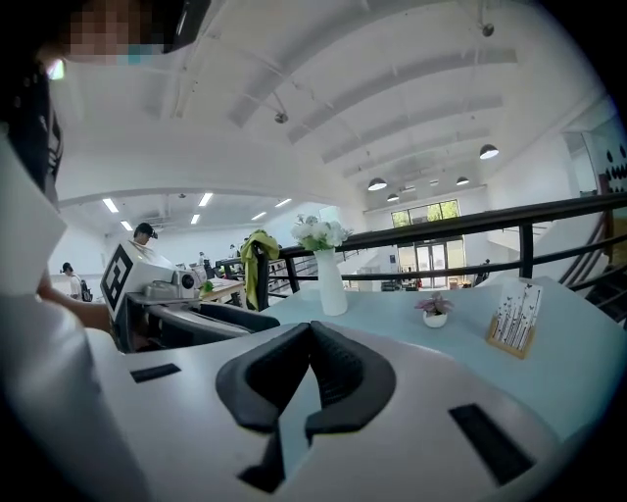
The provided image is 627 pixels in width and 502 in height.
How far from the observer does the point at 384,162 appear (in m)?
4.17

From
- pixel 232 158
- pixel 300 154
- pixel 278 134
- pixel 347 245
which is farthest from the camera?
pixel 300 154

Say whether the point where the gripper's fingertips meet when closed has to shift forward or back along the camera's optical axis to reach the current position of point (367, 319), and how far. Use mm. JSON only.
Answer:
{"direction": "forward", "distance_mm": 329}

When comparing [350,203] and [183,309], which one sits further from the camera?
[350,203]

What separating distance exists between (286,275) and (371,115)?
3942mm

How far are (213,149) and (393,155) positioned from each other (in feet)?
16.18

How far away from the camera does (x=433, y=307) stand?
29.2 centimetres

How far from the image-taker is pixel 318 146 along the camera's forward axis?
3622 millimetres

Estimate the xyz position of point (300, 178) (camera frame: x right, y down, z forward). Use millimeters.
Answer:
(-334, -1893, 3869)

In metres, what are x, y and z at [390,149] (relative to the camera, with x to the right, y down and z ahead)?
(2.409, -3.021, 3.765)

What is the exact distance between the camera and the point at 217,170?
223.5 centimetres

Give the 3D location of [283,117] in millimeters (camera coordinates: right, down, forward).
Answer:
(-426, -1932, 1754)

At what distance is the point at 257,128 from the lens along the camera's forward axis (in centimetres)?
250.6

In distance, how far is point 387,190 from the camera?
5623 millimetres

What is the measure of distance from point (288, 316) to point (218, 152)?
123.01 inches

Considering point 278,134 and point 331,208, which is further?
point 331,208

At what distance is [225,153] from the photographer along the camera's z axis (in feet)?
7.64

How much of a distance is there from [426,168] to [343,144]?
10.771 feet

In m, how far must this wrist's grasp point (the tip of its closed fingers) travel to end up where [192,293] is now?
0.14

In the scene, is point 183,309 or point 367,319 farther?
point 367,319

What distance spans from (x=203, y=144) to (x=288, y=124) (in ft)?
5.98

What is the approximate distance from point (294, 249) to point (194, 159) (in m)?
2.57

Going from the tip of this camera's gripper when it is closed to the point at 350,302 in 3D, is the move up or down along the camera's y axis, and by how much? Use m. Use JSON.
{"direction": "down", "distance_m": 0.176}

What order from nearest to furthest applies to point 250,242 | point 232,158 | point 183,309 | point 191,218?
point 183,309 → point 250,242 → point 232,158 → point 191,218

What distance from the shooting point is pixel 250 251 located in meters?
0.99

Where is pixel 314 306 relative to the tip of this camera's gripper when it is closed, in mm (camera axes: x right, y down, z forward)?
(18, 204, 511)

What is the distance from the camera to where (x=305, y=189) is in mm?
4036
